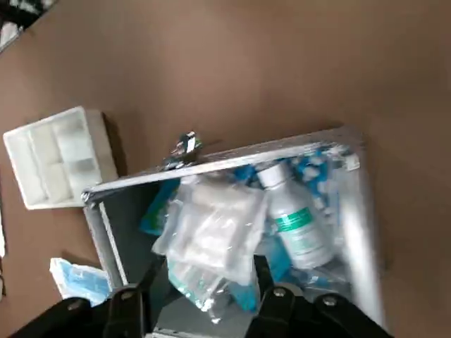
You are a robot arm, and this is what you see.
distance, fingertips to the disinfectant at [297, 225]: 111 mm.
